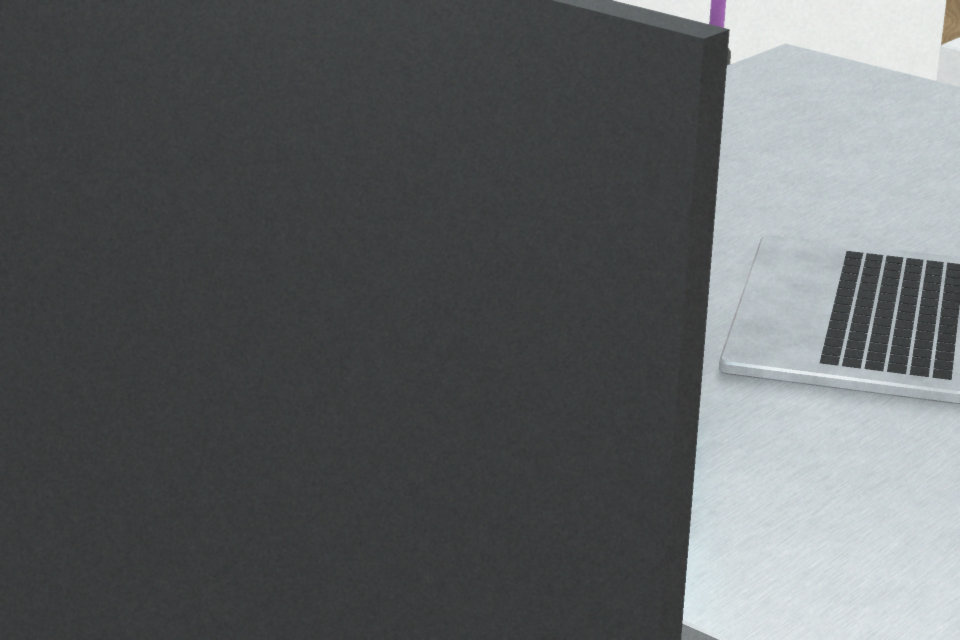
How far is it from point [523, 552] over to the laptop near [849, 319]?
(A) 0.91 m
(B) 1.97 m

A

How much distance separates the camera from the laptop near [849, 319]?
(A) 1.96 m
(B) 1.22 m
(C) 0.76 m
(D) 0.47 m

A

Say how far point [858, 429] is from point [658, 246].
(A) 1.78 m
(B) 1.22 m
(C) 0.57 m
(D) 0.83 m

D

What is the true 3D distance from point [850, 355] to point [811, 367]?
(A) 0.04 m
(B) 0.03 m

A

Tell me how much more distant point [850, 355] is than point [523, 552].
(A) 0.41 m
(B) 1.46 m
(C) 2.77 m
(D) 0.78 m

D

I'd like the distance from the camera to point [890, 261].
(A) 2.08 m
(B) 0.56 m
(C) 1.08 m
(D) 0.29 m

A

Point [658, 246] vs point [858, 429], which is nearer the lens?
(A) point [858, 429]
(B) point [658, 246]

B

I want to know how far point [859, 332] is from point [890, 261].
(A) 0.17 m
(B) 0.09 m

A

